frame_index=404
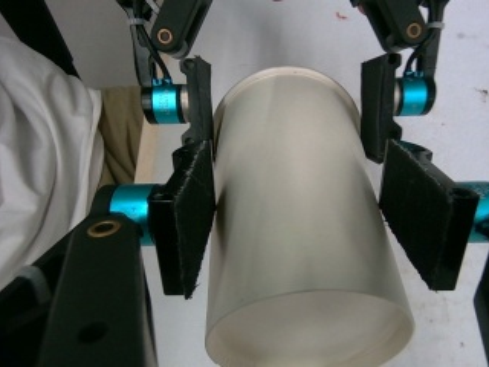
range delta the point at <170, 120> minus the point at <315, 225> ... 6.1 cm.
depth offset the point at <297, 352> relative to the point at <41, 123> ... -20.8 cm.
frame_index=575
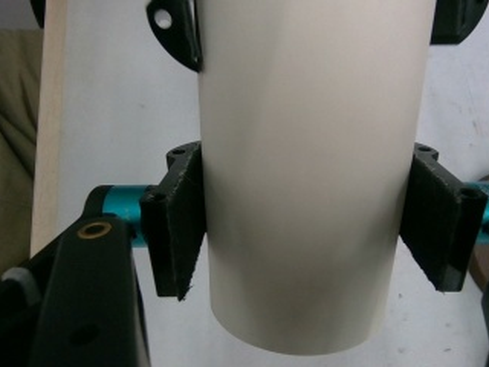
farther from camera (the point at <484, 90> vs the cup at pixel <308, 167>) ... The point at <484, 90>.
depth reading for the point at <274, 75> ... 6.8 cm.
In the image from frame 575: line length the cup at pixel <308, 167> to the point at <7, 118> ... 29.4 cm.
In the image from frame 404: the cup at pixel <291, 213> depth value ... 7.9 cm.
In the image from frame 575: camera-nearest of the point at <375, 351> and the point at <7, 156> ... The point at <375, 351>.
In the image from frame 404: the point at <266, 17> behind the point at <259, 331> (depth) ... 20.7 cm.
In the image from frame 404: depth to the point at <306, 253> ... 7.2 cm.
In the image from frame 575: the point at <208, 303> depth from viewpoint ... 18.6 cm.
